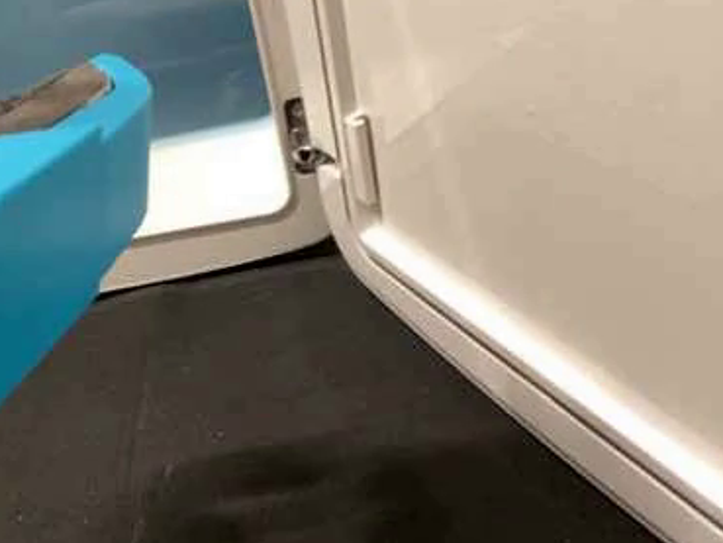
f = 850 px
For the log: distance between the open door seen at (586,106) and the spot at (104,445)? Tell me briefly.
Estimated: 20.9 centimeters.
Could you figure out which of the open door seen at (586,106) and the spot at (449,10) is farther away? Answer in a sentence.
It's the spot at (449,10).
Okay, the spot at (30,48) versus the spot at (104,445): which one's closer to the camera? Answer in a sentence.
That's the spot at (104,445).
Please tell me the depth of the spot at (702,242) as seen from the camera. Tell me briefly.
Estimated at 19.1 centimeters.
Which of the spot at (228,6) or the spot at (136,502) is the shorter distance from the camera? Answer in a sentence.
Pretty sure it's the spot at (136,502).
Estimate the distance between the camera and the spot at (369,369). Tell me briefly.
Close to 32.4 centimeters.
